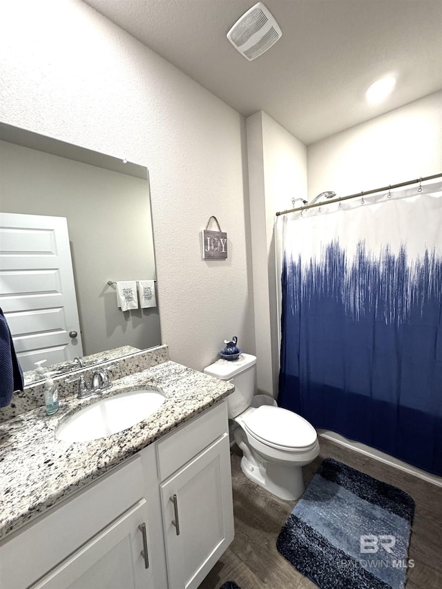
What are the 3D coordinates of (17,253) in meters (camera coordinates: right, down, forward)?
(-0.81, -0.16, 0.94)

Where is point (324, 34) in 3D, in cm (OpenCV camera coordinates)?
(56, -141, 127)

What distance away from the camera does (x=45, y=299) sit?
1.01 m

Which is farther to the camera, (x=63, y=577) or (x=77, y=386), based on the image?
(x=77, y=386)

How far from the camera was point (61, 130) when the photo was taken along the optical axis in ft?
3.35

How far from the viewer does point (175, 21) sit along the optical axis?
1.17m

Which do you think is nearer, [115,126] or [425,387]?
[115,126]

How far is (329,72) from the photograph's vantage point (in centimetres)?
151

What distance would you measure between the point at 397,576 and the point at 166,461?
1209 millimetres

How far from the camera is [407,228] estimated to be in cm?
145

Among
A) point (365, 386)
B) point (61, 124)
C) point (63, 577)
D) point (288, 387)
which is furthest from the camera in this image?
point (288, 387)

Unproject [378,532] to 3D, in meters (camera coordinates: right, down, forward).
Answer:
(0.82, 1.24, 1.22)

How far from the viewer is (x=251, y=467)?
1622 millimetres

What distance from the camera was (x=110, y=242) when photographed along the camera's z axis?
120cm

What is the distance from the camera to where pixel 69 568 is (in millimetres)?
603

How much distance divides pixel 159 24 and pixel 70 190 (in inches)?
38.1

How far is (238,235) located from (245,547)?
1.90 metres

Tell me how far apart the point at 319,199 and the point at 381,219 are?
0.99 metres

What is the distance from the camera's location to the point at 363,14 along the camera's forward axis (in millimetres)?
1182

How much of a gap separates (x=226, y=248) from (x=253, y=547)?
173 centimetres

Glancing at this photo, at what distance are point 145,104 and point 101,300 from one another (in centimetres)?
110

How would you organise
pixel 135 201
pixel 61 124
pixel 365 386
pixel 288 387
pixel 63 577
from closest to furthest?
pixel 63 577
pixel 61 124
pixel 135 201
pixel 365 386
pixel 288 387

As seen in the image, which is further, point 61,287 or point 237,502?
point 237,502
